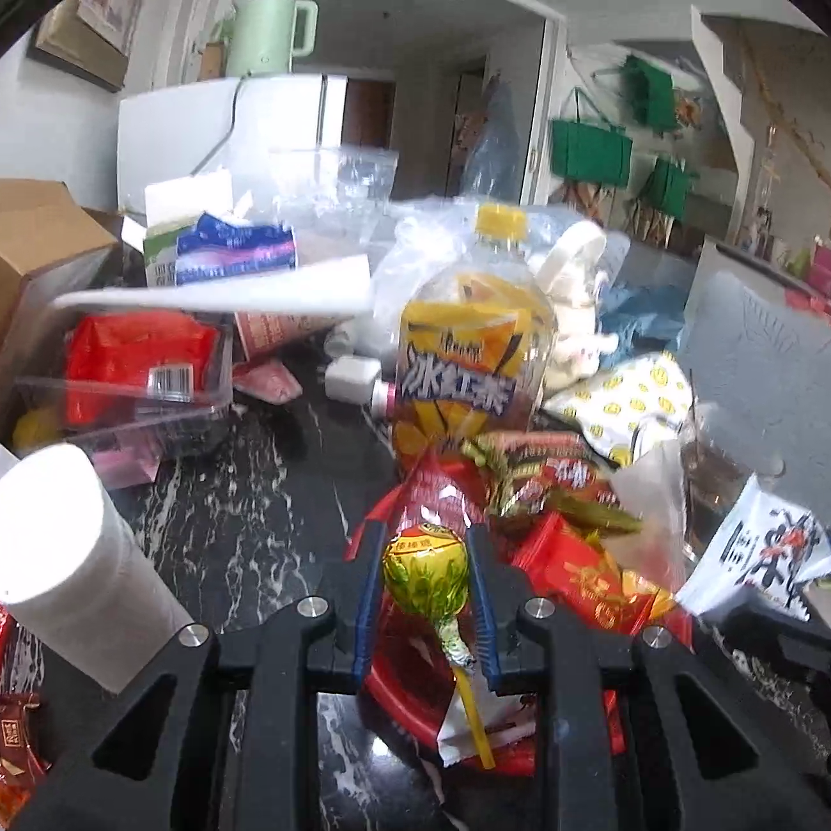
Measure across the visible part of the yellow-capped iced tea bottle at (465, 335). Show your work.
True size ~ 9.0 cm
Edges: (400, 331), (552, 342)
Apparent size = sqrt((552 - 400)**2 + (342 - 331)**2) = 152 px
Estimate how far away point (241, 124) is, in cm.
54.6
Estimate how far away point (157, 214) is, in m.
0.36
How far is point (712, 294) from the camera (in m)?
0.47
